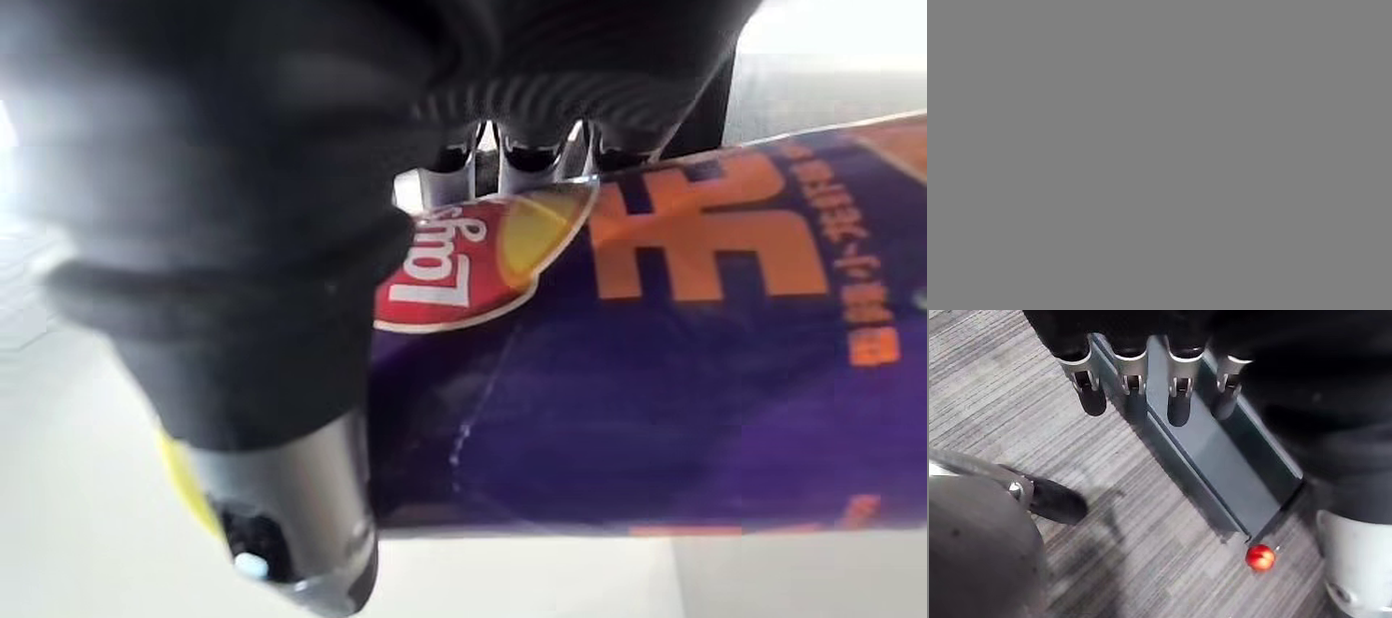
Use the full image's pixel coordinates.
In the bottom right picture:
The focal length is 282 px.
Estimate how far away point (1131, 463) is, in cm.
61.7
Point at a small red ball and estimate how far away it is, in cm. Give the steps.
Pixel: (1260, 556)
Edge pixels: (1245, 558), (1275, 558)
Span in pixels = 1275 − 1245 = 30 px
True span ≈ 6.6 cm
Depth = focal length × true span ÷ span in pixels = 282 × 6.6 ÷ 30 = 62.0 cm
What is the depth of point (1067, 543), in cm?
56.1
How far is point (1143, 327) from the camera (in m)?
0.081
